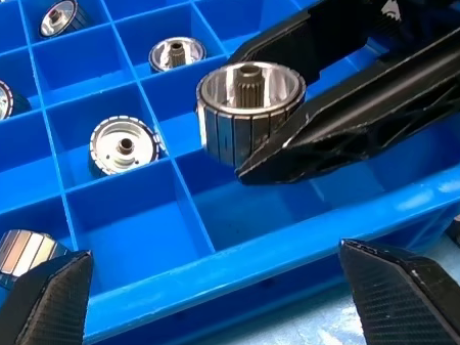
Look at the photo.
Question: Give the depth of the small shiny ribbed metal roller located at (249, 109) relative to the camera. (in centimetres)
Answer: 13.8 centimetres

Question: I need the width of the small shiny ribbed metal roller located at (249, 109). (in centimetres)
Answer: 4.0 centimetres

